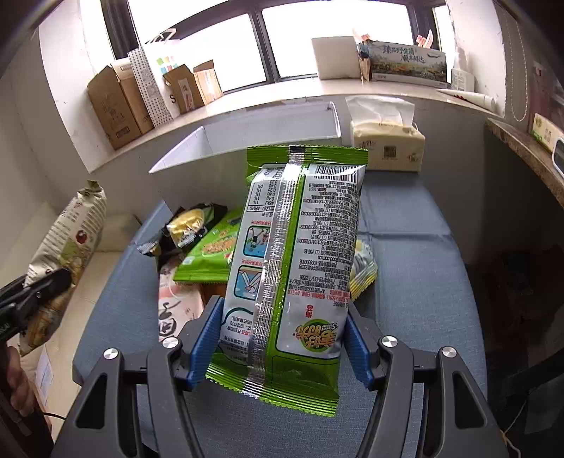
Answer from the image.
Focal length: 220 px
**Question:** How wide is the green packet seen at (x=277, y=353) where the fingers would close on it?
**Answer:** about 5.9 centimeters

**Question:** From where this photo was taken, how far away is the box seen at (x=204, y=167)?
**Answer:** about 26.6 centimeters

